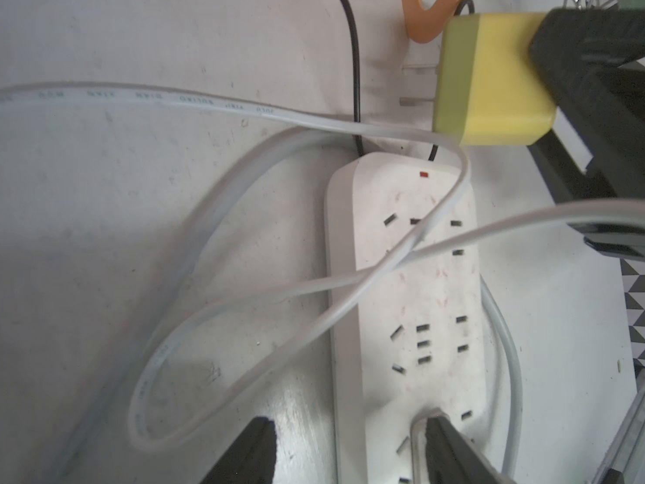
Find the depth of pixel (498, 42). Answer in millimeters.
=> 110 millimeters
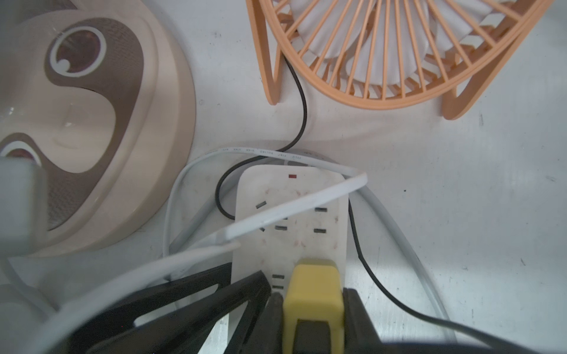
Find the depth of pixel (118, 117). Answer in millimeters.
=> 155 millimeters
